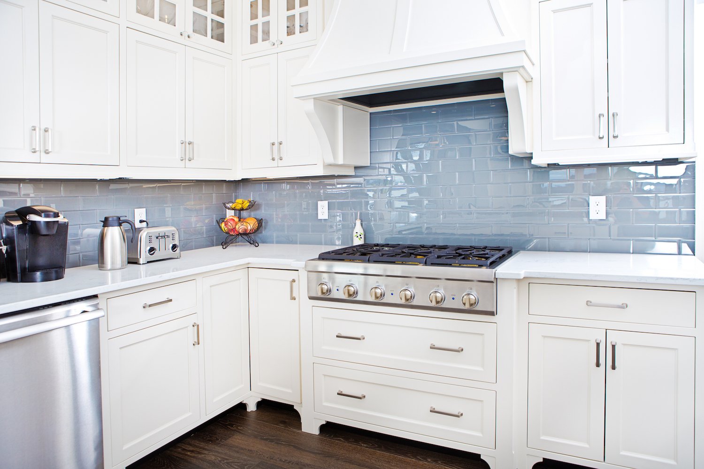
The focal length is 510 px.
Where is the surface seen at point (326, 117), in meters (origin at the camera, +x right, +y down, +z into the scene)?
(-0.14, -0.64, 2.76)

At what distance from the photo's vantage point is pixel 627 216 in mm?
2492

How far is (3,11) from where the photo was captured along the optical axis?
78.2 inches

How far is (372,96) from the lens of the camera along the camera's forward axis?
292 centimetres

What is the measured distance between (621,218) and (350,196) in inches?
60.0

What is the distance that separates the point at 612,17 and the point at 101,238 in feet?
8.31

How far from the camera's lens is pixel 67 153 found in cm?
223

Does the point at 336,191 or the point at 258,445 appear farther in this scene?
the point at 336,191

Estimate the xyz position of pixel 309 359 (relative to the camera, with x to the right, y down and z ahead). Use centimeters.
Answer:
(-22, 64, 260)

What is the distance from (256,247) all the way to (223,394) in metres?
0.99

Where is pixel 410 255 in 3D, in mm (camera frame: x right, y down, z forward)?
(284, 101, 2438)

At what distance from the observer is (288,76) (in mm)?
3025

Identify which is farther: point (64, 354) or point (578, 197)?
point (578, 197)

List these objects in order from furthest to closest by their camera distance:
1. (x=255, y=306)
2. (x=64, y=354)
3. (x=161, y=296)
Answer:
(x=255, y=306) → (x=161, y=296) → (x=64, y=354)

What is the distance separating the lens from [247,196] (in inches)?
140

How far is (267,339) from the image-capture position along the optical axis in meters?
2.80

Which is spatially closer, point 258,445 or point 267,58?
point 258,445

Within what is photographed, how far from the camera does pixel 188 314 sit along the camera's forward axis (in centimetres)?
246

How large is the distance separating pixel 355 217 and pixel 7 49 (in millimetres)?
1938

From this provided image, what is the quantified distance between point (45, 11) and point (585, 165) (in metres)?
2.58

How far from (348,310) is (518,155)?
1.15 m

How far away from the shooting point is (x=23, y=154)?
2078 millimetres

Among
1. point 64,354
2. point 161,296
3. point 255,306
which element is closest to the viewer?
point 64,354
